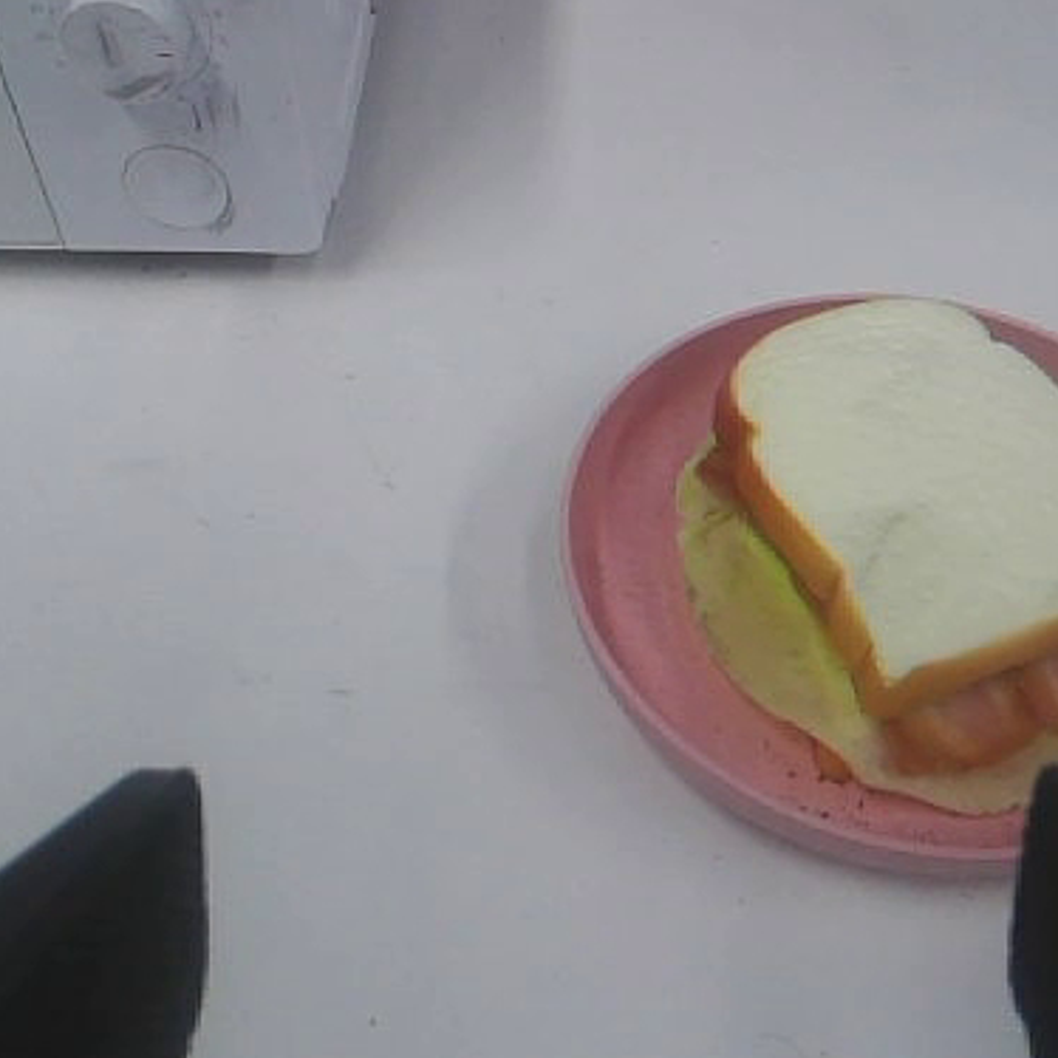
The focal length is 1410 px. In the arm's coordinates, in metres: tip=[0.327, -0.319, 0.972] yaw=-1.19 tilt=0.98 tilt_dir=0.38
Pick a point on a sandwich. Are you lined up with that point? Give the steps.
Sandwich: at (960, 516)
Where the gripper would land if it went straight down: below the image
Error right in the image ≈ 0.103 m
Error up in the image ≈ 0.181 m
Image right, in the arm's axes = (cos(yaw), sin(yaw)) = (cos(-1.19), sin(-1.19)) = (0.372, -0.928)
Image up, in the arm's axes = (-sin(yaw), cos(yaw)) = (0.928, 0.372)
Move = error right * image right + error up * image up = 0.103 * (0.372, -0.928) + 0.181 * (0.928, 0.372) = (0.206, -0.028) m
New position = tip + move = (0.327, -0.319) + (0.206, -0.028) = (0.533, -0.347) m
Length of the move = sqrt(0.206^2 + (-0.028)^2) = 0.208 m
Lined up (within 0.02 m)? 0.208 >= 0.02, so no
